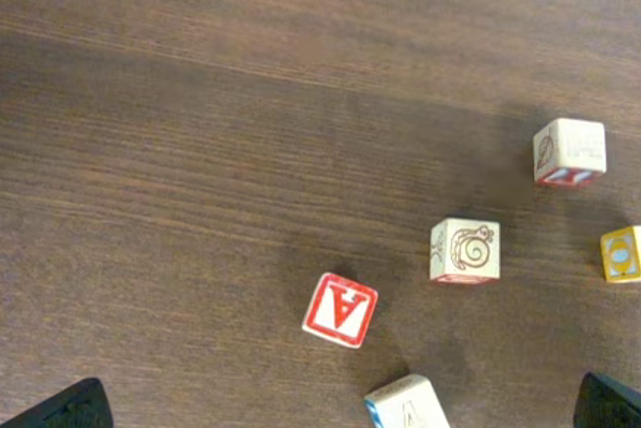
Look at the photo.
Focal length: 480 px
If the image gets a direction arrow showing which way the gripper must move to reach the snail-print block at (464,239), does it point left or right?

right

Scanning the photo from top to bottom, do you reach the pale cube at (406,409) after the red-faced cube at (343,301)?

yes

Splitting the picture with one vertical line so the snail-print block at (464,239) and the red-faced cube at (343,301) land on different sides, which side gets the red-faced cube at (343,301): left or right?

left

